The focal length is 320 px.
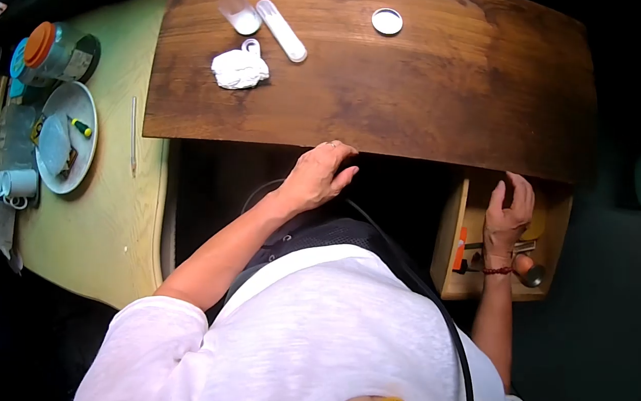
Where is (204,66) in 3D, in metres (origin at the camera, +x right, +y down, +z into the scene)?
(-0.204, -0.241, 0.498)

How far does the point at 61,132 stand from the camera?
58.2cm

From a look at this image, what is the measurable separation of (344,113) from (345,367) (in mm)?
375

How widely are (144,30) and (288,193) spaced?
640 millimetres

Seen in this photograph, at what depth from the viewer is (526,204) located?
376mm

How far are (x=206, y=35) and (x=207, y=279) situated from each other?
432 mm

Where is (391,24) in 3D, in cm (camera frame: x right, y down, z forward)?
(12.1, -28.4, 44.7)

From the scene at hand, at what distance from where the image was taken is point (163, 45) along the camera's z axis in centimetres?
50.5

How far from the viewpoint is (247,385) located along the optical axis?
0.167 m

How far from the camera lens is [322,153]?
1.364 ft

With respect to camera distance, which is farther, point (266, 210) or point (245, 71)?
point (245, 71)

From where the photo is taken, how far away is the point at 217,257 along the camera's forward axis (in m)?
0.368

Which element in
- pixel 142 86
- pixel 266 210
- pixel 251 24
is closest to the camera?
pixel 266 210

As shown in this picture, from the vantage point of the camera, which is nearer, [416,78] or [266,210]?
[266,210]

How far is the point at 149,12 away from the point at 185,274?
30.10 inches

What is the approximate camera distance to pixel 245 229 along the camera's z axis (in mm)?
384

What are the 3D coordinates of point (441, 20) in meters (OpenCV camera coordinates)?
(0.213, -0.301, 0.442)

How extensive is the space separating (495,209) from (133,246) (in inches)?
29.62

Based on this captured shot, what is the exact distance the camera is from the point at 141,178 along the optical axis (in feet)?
2.092

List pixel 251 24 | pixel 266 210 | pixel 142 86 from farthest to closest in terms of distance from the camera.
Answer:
pixel 142 86 > pixel 251 24 > pixel 266 210

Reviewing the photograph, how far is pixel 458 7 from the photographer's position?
43.4 cm

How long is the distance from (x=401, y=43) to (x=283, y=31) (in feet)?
0.644

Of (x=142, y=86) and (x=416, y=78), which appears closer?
(x=416, y=78)
